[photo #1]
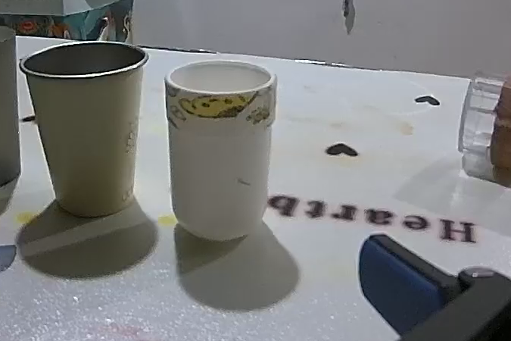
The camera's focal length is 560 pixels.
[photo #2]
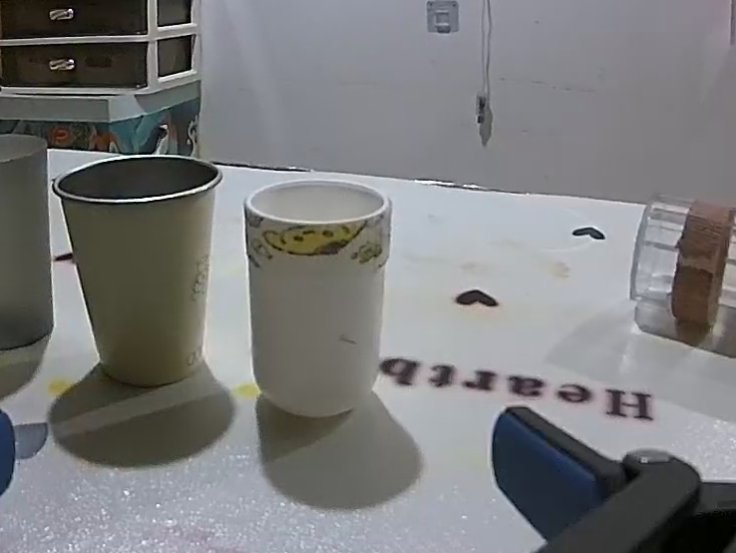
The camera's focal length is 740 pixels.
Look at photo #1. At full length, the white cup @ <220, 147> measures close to 111 mm.
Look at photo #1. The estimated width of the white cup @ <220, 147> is 58 mm.
